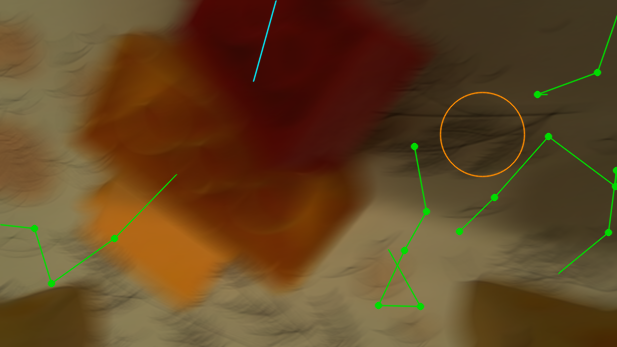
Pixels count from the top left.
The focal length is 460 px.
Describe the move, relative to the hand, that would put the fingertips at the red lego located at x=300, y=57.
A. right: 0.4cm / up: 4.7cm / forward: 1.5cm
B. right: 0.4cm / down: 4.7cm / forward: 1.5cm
A
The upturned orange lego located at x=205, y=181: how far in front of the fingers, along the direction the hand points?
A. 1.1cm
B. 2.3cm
B
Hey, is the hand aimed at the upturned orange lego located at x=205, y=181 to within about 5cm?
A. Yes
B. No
A
